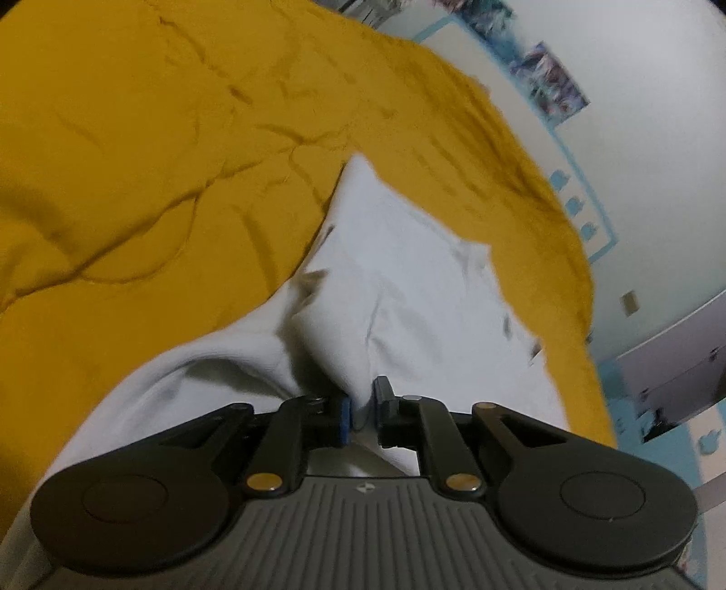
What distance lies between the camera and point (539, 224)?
4.586 feet

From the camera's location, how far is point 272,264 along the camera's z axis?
0.16m

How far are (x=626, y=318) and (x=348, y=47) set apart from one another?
2302mm

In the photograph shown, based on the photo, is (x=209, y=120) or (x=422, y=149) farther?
(x=422, y=149)

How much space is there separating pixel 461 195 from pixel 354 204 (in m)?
0.46

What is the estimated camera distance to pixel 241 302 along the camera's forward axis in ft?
0.45

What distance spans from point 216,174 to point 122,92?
0.07 m

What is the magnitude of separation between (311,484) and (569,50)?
7.146ft

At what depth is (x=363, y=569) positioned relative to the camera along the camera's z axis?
0.04 m

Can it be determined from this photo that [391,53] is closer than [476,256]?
No

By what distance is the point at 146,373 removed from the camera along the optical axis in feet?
0.29

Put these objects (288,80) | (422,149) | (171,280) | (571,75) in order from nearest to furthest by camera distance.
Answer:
(171,280)
(288,80)
(422,149)
(571,75)

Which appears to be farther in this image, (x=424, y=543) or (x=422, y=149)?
(x=422, y=149)

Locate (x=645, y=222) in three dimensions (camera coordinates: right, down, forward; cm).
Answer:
(170.8, -51.5, 149.9)

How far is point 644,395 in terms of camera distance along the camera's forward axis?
159.4 cm

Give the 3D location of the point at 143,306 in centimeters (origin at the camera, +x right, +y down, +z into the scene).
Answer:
(-7.5, 0.0, 9.8)

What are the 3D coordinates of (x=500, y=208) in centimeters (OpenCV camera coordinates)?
(45.5, -32.8, 104.7)

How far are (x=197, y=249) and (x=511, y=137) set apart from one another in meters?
1.63

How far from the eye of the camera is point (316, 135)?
259 millimetres

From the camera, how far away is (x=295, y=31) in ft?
1.22

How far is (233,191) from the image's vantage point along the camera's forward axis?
158mm

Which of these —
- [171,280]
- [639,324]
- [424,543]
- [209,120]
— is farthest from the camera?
[639,324]

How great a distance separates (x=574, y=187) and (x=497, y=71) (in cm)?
77.6
